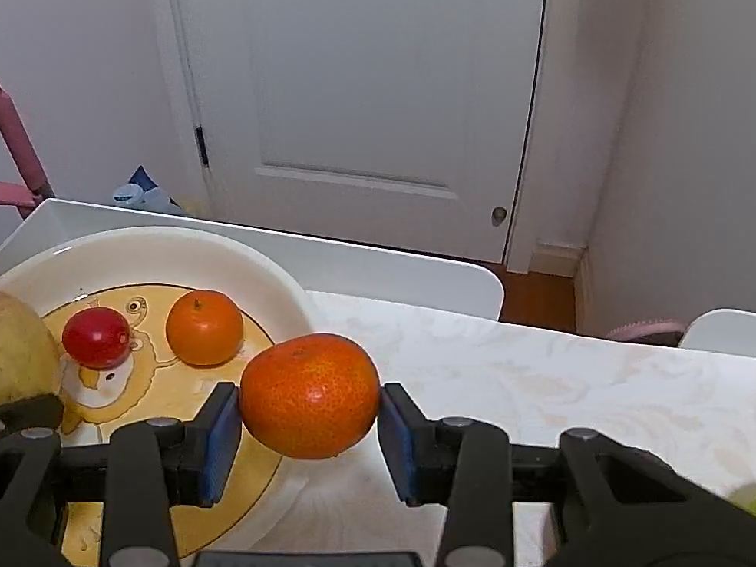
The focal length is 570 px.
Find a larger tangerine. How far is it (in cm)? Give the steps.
Position in the image: (311, 396)
Endpoints: (309, 334), (309, 459)
Apparent size = 459 - 334 = 125 px
Actual size ≈ 3.0 cm
Distance = focal length * actual size / apparent size = 570 * 3.0 / 125 = 13.7 cm
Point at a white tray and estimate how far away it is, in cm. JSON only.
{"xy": [374, 257], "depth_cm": 28.2}
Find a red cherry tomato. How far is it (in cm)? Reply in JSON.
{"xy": [96, 338], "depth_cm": 26.0}
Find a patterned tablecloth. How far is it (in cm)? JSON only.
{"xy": [605, 388], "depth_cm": 24.9}
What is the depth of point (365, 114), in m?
1.21
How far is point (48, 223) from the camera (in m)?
0.33
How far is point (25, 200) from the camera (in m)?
0.48
